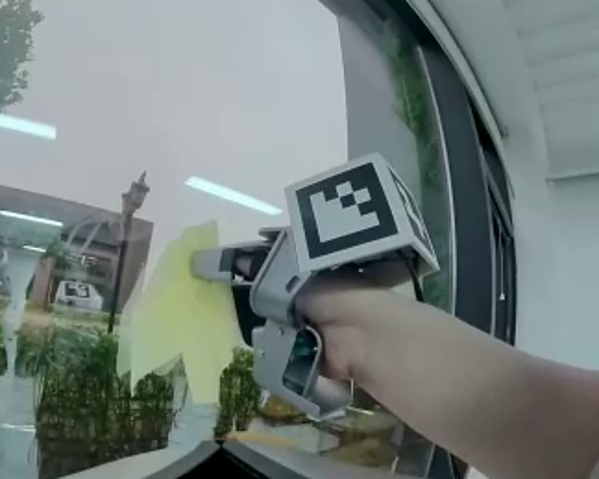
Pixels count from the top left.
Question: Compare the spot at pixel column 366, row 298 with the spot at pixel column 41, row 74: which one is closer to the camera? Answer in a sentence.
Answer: Of the spot at pixel column 366, row 298 and the spot at pixel column 41, row 74, the camera is closer to the spot at pixel column 366, row 298.

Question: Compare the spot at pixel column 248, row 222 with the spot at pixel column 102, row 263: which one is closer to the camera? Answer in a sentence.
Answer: Of the spot at pixel column 248, row 222 and the spot at pixel column 102, row 263, the camera is closer to the spot at pixel column 102, row 263.

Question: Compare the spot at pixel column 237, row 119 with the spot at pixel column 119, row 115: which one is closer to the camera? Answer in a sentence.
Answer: Of the spot at pixel column 237, row 119 and the spot at pixel column 119, row 115, the camera is closer to the spot at pixel column 119, row 115.

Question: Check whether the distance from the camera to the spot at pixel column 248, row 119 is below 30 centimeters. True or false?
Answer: false

